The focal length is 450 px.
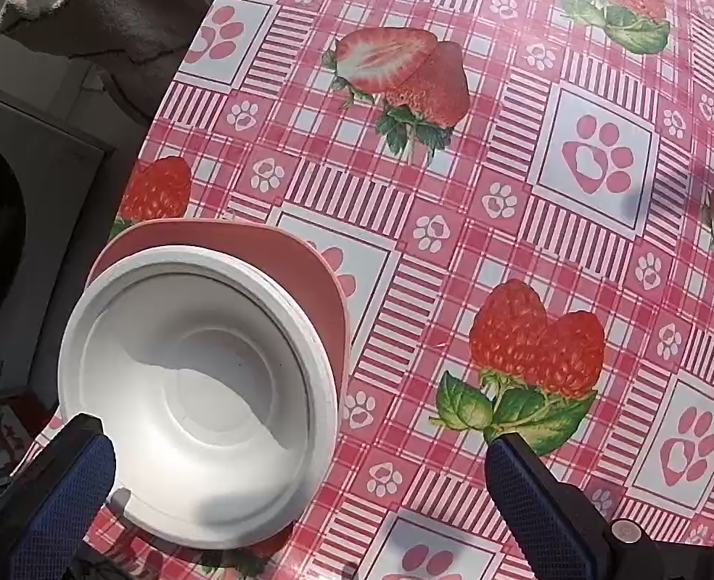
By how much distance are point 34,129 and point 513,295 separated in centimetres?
73.4

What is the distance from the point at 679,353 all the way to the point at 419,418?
5.69 inches

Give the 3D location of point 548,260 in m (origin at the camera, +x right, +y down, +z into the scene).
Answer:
(0.092, -0.015, 0.202)

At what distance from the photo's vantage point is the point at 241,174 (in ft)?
0.720

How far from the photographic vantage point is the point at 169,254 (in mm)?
155

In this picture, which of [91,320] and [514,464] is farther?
[91,320]

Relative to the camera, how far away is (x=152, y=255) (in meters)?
0.156

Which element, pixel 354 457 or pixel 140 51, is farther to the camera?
pixel 140 51

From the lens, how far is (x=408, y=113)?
21.4 cm

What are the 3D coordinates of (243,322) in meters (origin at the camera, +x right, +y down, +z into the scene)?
(-0.047, 0.013, 0.181)

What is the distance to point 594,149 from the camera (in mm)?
201

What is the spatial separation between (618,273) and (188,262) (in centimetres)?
19.6

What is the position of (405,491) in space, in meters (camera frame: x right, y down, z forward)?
(0.026, 0.097, 0.203)

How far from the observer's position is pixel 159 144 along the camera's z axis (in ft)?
0.725

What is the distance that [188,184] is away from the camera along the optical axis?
0.221m

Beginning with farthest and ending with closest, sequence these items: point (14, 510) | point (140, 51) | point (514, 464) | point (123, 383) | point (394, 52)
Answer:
point (140, 51), point (394, 52), point (123, 383), point (514, 464), point (14, 510)

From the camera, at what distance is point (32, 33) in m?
0.302

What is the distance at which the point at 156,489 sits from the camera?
16.7 cm

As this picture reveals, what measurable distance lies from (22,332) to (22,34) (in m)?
0.611

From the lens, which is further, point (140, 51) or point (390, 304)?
point (140, 51)

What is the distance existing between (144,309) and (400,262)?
11.7 cm

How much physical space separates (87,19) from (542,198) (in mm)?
377

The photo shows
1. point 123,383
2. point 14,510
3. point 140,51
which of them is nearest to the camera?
point 14,510
